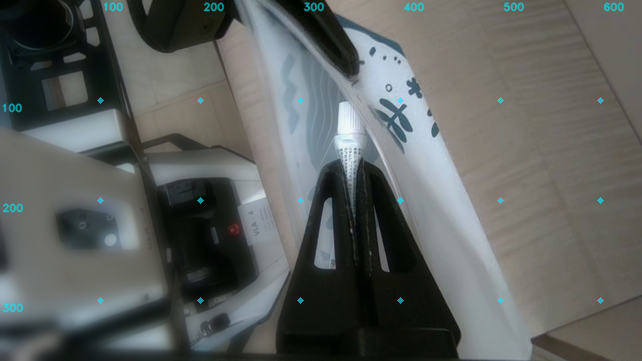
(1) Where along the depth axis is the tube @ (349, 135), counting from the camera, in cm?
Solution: 12.8 centimetres
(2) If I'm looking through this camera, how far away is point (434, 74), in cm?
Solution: 32.7 centimetres
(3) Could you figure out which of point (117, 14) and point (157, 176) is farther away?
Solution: Point (117, 14)
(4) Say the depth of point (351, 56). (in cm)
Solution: 14.4 centimetres
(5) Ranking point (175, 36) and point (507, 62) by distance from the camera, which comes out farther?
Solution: Point (507, 62)
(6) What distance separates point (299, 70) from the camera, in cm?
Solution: 15.0 centimetres
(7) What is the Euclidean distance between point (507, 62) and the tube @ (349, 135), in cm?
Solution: 29.0 centimetres
